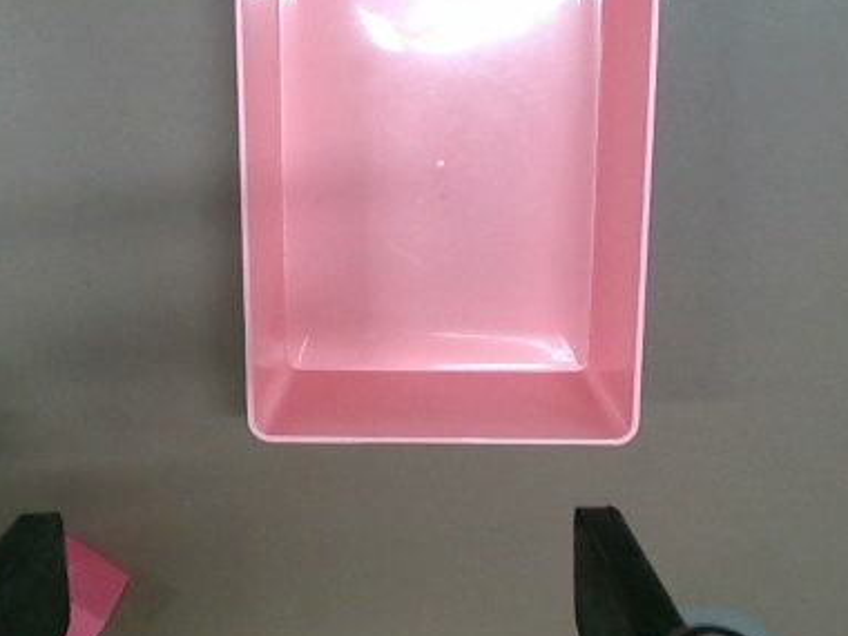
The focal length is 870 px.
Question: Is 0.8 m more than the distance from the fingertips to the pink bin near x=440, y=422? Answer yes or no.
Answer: yes

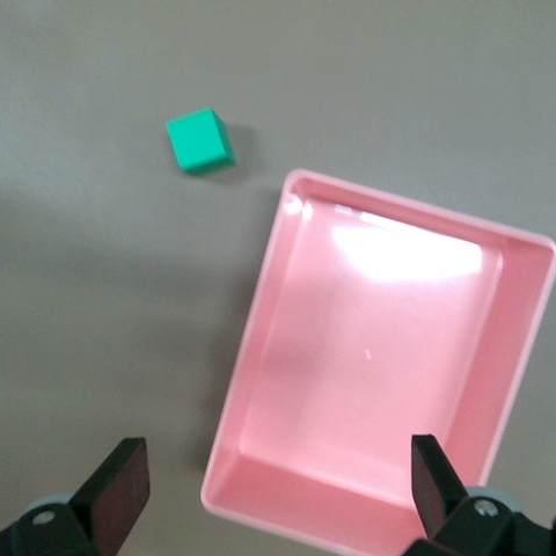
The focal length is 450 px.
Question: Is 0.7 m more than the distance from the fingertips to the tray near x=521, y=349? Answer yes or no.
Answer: yes

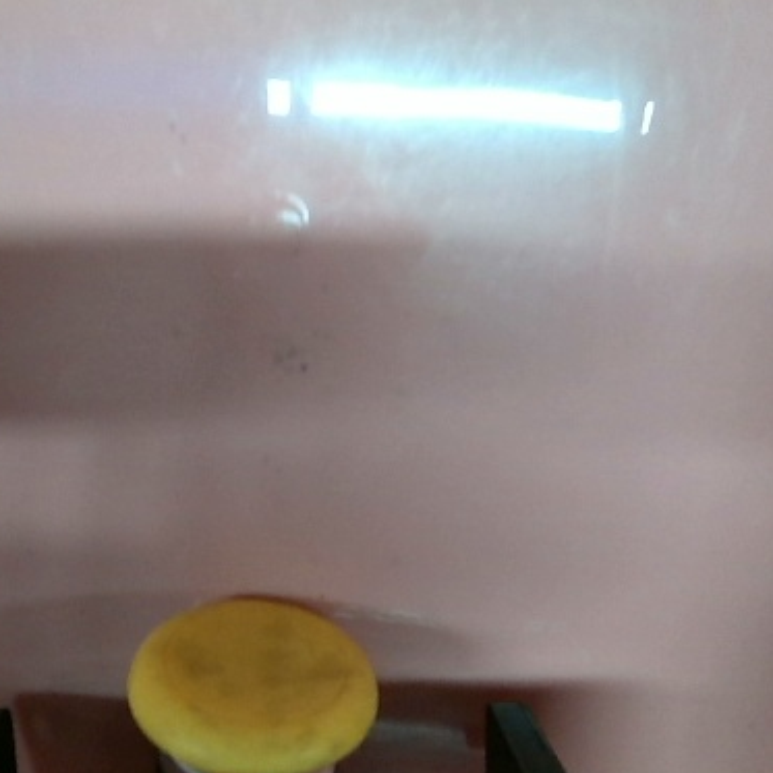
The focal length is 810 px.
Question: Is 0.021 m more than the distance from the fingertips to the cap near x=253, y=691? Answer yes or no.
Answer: no

